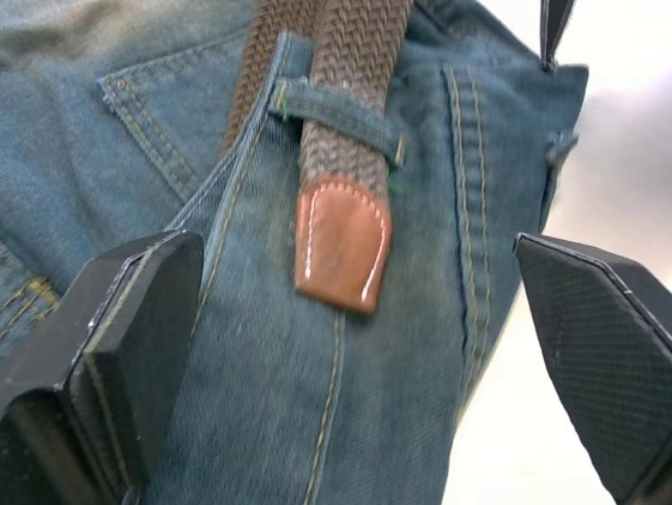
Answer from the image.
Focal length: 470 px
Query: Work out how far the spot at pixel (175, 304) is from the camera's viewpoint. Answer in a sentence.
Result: The spot at pixel (175, 304) is at a depth of 8.0 centimeters.
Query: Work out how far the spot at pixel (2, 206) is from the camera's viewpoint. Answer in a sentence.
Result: The spot at pixel (2, 206) is at a depth of 13.2 centimeters.
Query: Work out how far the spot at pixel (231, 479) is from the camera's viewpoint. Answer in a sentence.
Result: The spot at pixel (231, 479) is at a depth of 9.6 centimeters.
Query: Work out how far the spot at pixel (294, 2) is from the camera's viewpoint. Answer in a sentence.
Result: The spot at pixel (294, 2) is at a depth of 16.4 centimeters.
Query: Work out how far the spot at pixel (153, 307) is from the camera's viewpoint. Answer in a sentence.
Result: The spot at pixel (153, 307) is at a depth of 7.0 centimeters.
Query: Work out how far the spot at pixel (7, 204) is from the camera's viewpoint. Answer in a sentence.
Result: The spot at pixel (7, 204) is at a depth of 13.3 centimeters.
